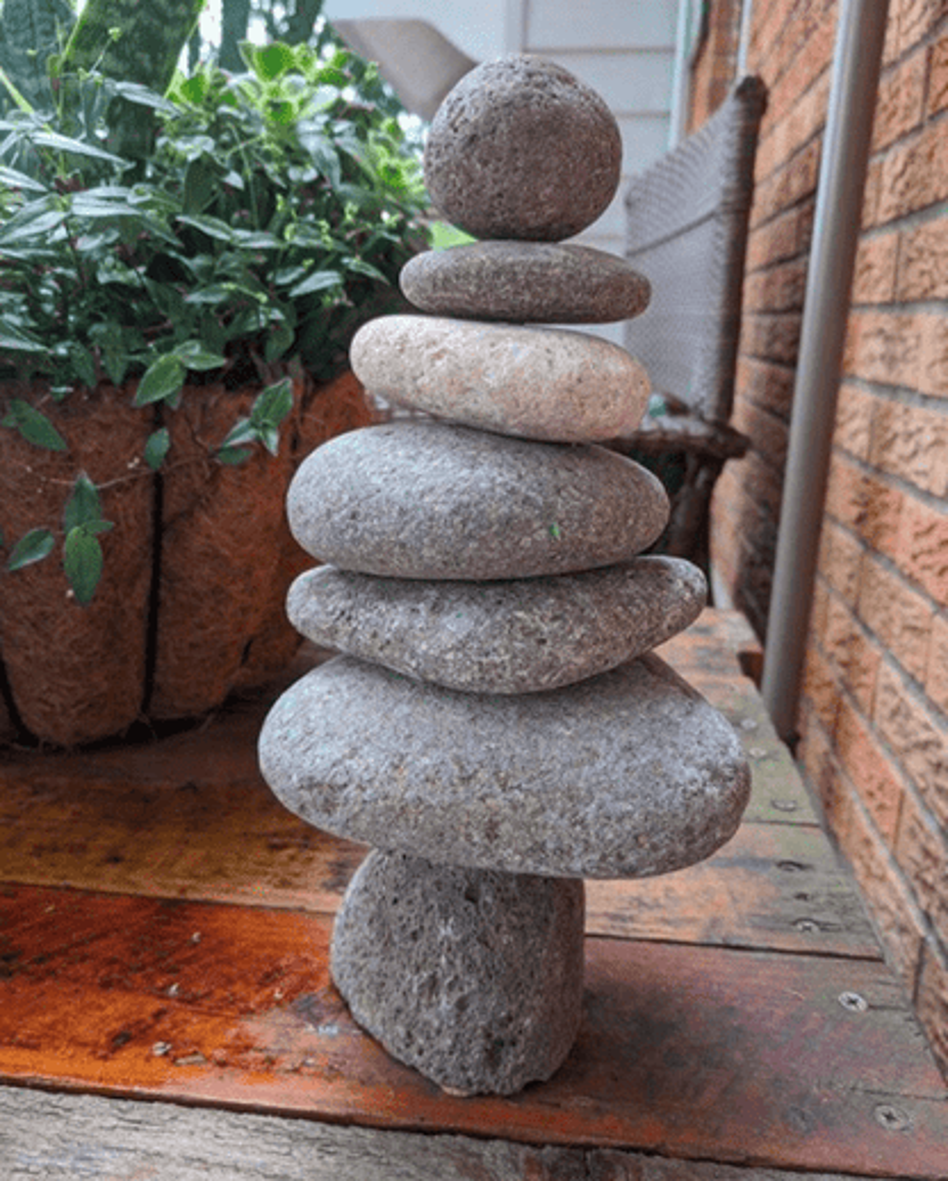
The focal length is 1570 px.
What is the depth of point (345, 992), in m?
0.662
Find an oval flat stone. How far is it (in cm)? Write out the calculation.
Position in the image: (511, 769)
Opposite edges: (260, 751), (748, 787)
Apparent size = sqrt((748 - 260)^2 + (787 - 751)^2) = 489 px
Real size ≈ 18.5 cm
Depth = focal length * real size / apparent size = 1570 * 18.5 / 489 = 59.4 cm
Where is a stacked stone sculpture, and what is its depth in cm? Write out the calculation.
Position in the image: (497, 614)
Opposite edges: (479, 1088), (516, 58)
Apparent size = sqrt((516 - 479)^2 + (1088 - 58)^2) = 1031 px
Real size ≈ 39.7 cm
Depth = focal length * real size / apparent size = 1570 * 39.7 / 1031 = 60.5 cm
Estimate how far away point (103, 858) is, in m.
0.762
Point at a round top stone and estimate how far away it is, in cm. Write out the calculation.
Position in the image: (522, 151)
Opposite edges: (427, 149), (620, 156)
Apparent size = sqrt((620 - 427)^2 + (156 - 149)^2) = 193 px
Real size ≈ 7.4 cm
Depth = focal length * real size / apparent size = 1570 * 7.4 / 193 = 60.2 cm
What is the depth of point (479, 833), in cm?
58.4
